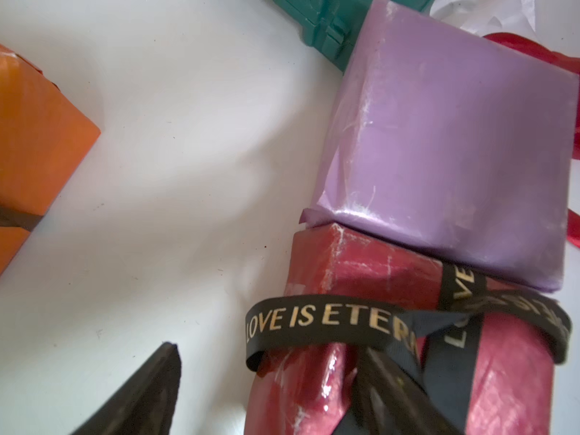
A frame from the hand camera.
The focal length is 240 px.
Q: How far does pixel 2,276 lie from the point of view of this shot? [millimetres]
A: Depth: 153 millimetres.
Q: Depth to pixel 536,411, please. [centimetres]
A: Approximately 12.7 centimetres.
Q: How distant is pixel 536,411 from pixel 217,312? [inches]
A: About 7.1 inches apart.
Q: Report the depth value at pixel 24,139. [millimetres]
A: 126 millimetres, roughly.
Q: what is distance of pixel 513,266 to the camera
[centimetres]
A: It's about 13.9 centimetres away.
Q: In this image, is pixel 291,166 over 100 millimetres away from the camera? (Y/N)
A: Y
